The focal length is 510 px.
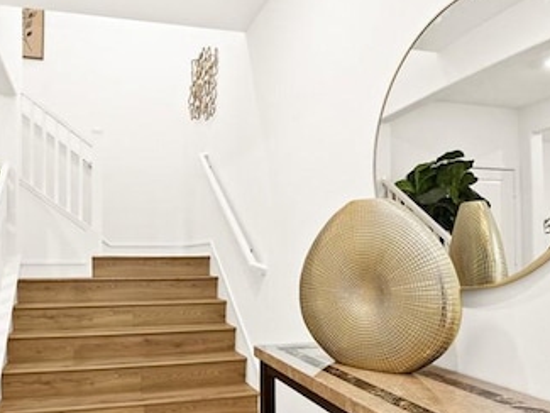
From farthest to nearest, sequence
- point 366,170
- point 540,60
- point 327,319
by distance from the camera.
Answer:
1. point 366,170
2. point 327,319
3. point 540,60

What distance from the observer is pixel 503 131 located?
1537 mm

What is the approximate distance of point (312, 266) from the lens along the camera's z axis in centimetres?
179

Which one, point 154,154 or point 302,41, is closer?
point 302,41

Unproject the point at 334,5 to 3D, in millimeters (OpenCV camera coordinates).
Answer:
(245, -879, 2393)

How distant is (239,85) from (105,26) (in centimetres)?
218

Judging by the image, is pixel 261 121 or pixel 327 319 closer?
pixel 327 319

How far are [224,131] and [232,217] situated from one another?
2.44 feet

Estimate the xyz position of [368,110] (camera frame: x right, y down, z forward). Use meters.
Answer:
(0.35, -0.37, 2.10)

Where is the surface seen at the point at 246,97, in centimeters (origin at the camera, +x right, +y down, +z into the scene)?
(-21, -73, 353)

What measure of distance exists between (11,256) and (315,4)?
2.77 meters

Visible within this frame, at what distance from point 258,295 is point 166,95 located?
279 cm

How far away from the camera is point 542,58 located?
1428mm

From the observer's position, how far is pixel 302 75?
2.68 metres

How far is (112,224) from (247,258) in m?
2.22

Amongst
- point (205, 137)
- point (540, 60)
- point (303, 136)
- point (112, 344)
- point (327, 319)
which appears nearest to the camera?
point (540, 60)

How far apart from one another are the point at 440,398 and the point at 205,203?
11.5 feet

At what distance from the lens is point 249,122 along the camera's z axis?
3444 mm

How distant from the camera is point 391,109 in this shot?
76.4 inches

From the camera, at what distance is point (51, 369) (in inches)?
113

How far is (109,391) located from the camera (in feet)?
9.71

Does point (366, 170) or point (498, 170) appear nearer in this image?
point (498, 170)

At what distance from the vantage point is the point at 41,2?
2998 millimetres
